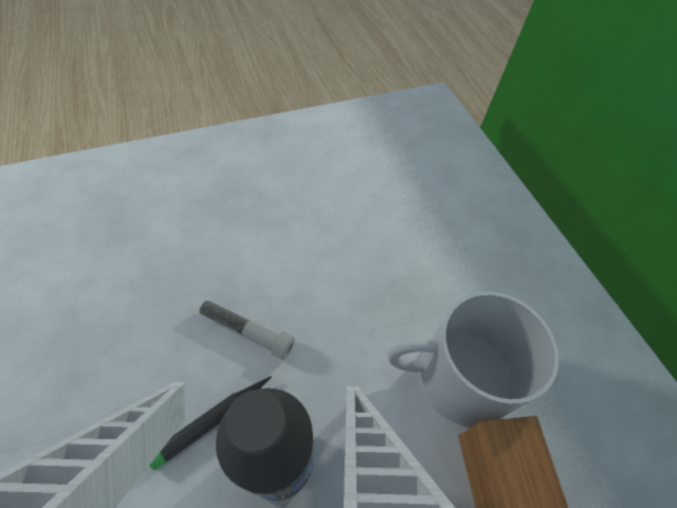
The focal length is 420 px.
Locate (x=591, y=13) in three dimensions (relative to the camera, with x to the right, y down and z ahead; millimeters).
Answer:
(319, -303, 525)

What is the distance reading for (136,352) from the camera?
0.401 meters

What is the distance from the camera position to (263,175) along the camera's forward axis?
0.533 metres

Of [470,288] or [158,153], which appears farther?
[158,153]

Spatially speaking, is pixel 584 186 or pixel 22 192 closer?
pixel 22 192

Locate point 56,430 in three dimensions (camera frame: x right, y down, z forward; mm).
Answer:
(-244, 153, 361)

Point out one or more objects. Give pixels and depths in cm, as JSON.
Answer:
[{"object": "bolt", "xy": [250, 329], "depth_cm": 39.9}, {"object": "mug", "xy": [486, 356], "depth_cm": 41.3}, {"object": "block", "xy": [510, 465], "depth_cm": 30.6}, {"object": "marker", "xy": [199, 428], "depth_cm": 35.4}, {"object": "bottle", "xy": [260, 434], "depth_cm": 21.0}]

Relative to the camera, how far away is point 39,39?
1.856 m

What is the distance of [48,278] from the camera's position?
17.27 inches

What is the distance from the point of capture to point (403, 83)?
71.61 inches

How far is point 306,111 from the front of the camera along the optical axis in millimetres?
603

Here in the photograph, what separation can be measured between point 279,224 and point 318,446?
9.62 inches

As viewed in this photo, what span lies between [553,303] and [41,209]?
591 mm

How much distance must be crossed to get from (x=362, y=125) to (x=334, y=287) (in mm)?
264

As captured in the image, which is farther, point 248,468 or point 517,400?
point 517,400

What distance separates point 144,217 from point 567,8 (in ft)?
1.993

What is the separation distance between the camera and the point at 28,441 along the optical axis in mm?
355

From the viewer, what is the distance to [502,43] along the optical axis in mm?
2026
